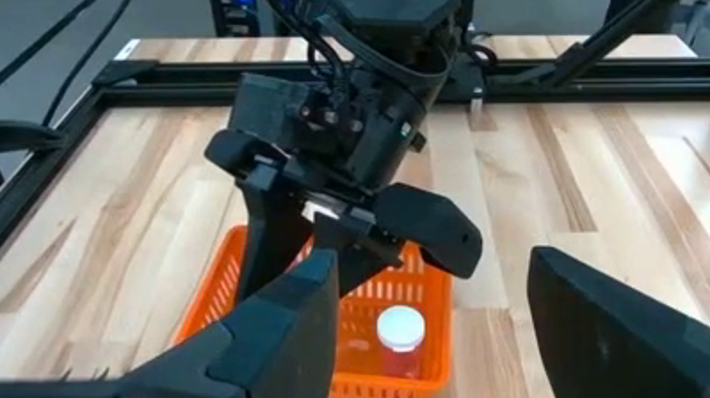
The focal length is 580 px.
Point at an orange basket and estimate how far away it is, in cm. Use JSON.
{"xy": [372, 397], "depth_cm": 31.6}
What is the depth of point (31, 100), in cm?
236.5
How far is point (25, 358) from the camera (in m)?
0.38
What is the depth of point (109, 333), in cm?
39.5
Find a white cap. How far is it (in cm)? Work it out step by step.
Location: (401, 326)
Opposite edges: (378, 328), (424, 328)
Apparent size = 424 - 378 = 46 px
Physical size ≈ 2.5 cm
Depth = focal length · physical size / apparent size = 580 · 2.5 / 46 = 31.5 cm
